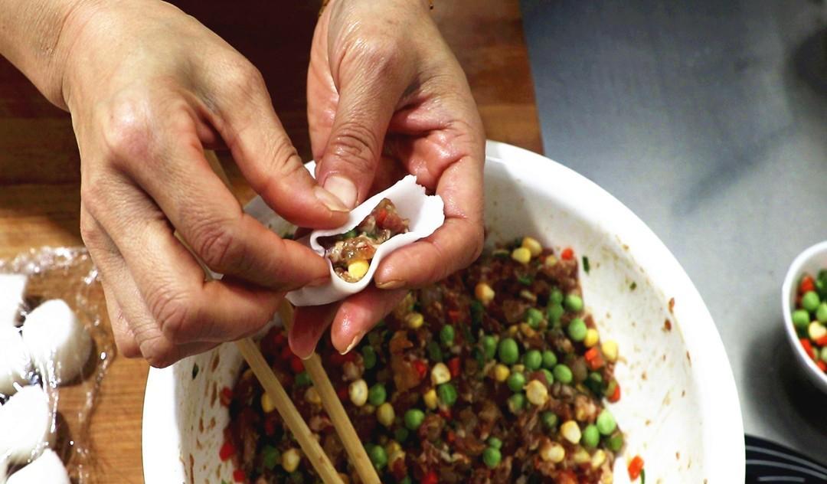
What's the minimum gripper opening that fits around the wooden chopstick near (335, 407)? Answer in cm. About 0.8 centimetres across.
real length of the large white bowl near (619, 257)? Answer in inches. About 10.7 inches.
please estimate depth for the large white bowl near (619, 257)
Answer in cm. That's 44.8 centimetres.
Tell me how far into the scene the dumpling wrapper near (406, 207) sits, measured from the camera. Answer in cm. Approximately 39.0 centimetres.
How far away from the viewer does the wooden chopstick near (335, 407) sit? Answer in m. I'd say 0.414 metres.
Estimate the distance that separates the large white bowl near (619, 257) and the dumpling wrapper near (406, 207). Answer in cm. About 12.3 centimetres, straight-line.
